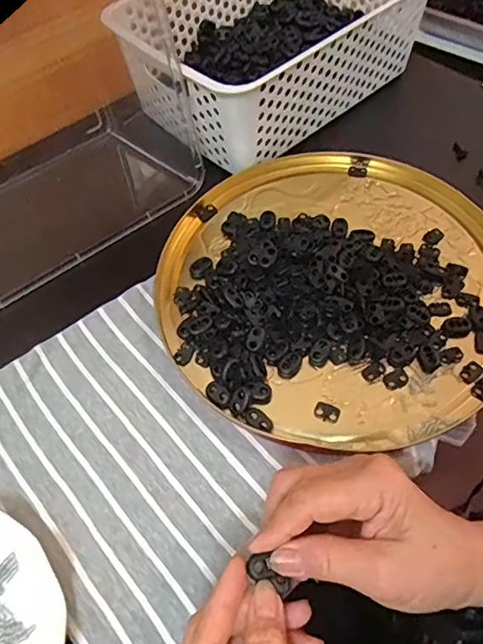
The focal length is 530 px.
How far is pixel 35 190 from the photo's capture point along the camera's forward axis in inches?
22.00

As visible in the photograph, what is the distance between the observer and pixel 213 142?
50.9 centimetres

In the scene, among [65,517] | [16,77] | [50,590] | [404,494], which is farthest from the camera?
[16,77]

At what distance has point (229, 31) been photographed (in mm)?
601

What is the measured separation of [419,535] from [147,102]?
1.642 feet

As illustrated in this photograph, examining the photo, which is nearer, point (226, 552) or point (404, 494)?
point (404, 494)

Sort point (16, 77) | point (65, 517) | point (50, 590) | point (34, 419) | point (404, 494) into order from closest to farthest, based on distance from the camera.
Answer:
1. point (404, 494)
2. point (50, 590)
3. point (65, 517)
4. point (34, 419)
5. point (16, 77)

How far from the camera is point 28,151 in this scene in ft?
1.888

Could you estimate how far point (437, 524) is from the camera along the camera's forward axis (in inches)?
10.74

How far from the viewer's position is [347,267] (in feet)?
1.431

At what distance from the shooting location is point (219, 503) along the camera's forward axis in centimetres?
36.0

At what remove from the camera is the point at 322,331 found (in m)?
0.415

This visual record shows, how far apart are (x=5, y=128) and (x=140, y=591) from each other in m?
0.481

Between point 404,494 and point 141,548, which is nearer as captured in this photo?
point 404,494

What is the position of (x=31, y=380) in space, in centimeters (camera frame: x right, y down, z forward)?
(-16.5, 4.5, 41.7)

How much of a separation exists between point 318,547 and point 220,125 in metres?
0.368

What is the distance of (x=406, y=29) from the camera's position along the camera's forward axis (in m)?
0.554

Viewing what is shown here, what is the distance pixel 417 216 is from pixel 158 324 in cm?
25.7

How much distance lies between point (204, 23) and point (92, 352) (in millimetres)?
417

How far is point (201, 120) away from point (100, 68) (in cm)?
16.2

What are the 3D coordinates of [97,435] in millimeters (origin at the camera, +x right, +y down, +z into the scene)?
(-105, 83, 390)

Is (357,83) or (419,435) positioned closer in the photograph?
(419,435)

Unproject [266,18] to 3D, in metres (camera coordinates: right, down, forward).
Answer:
(0.029, -0.355, 0.608)
